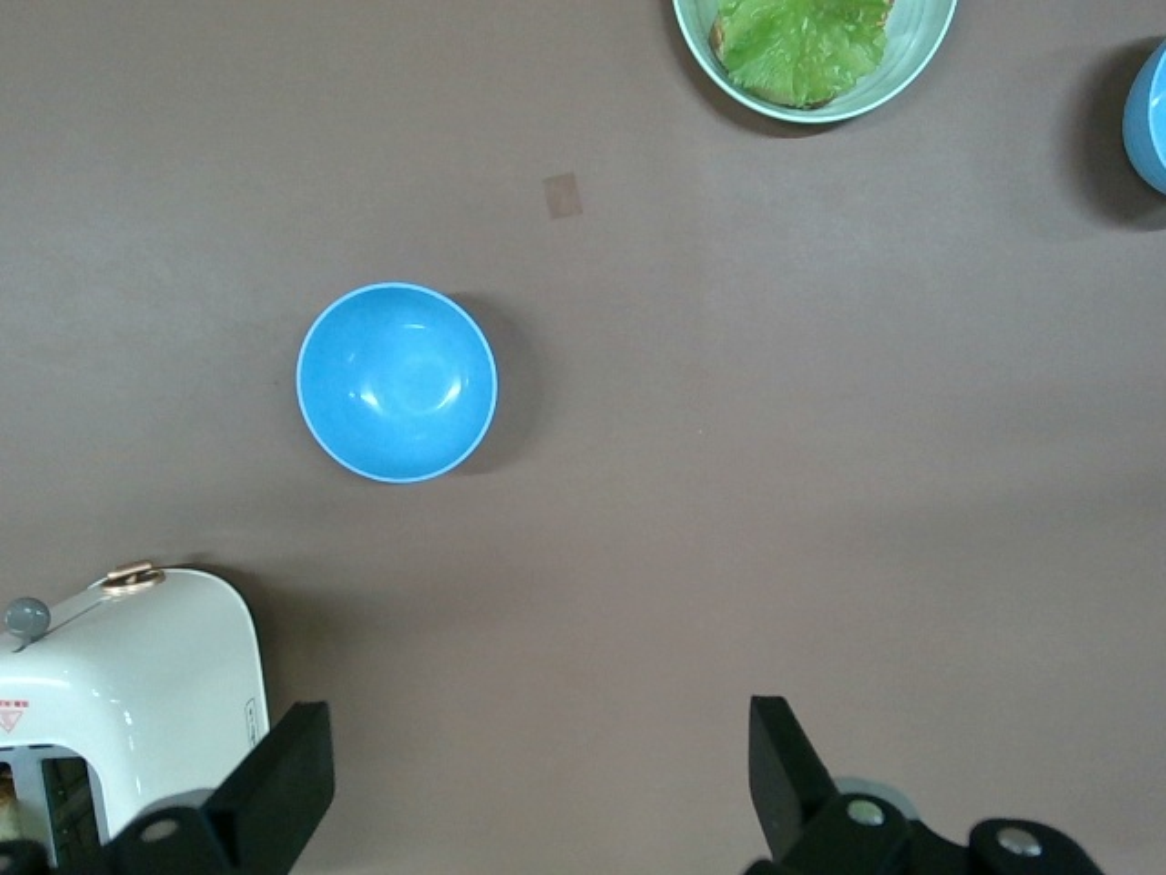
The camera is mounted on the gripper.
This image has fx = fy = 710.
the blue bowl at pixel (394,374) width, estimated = 0.134 meters
